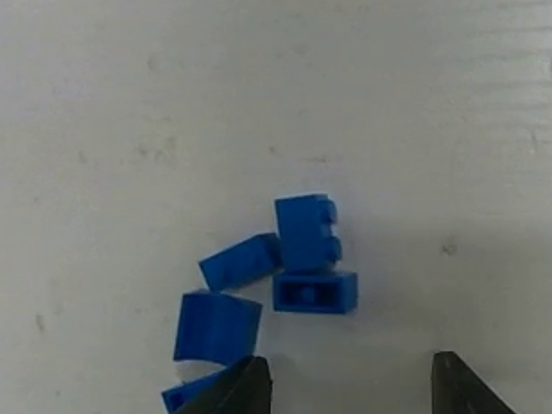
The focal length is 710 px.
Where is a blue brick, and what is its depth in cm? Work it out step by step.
Position in the image: (305, 217)
Edge pixels: (303, 195), (314, 271)
Span in pixels = √((314 - 303)² + (271 - 195)²) = 77 px
Real span ≈ 1.6 cm
Depth = focal length × real span / span in pixels = 710 × 1.6 / 77 = 14.8 cm
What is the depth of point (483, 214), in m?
0.147
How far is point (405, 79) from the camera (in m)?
0.148
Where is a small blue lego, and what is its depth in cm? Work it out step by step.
Position in the image: (321, 291)
Edge pixels: (273, 293), (357, 293)
Span in pixels = 357 - 273 = 84 px
Real span ≈ 1.8 cm
Depth = focal length × real span / span in pixels = 710 × 1.8 / 84 = 15.2 cm
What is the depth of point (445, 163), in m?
0.148
